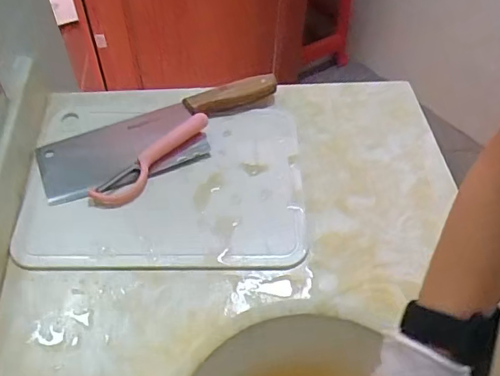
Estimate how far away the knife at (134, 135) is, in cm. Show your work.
Edge pixels: (39, 170), (276, 88)
Real size parallel to the image plane ≈ 28.8 cm
Apparent size = √((276 − 39)² + (170 − 88)²) = 251 px
Focal length ≈ 470 px
Distance = focal length × real size / apparent size = 470 × 28.8 / 251 = 53.9 cm
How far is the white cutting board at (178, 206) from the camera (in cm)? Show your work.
Edge pixels: (25, 185), (302, 183)
Real size parallel to the image plane ≈ 30.8 cm
Apparent size = √((302 − 25)² + (185 − 183)²) = 277 px
Distance = focal length × real size / apparent size = 470 × 30.8 / 277 = 52.3 cm
